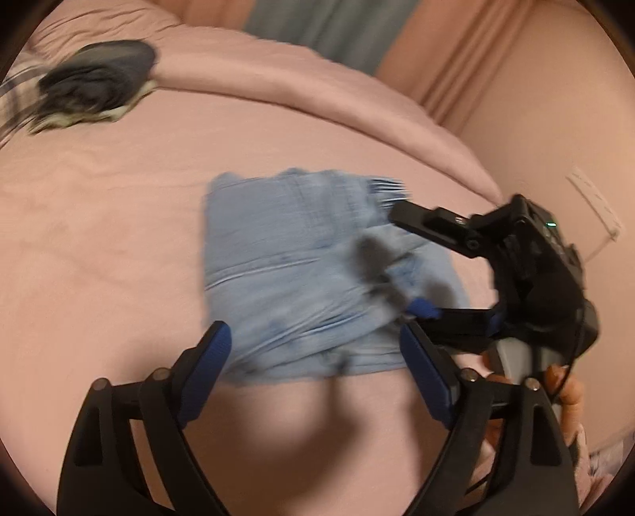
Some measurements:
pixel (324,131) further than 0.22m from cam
yes
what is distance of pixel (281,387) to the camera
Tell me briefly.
Looks like 0.15m.
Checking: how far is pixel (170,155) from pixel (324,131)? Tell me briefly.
approx 0.33m
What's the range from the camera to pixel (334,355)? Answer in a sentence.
The depth is 0.16m.
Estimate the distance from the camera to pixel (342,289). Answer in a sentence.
It's about 0.17m away.
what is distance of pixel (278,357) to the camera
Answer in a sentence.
I'd say 0.14m.
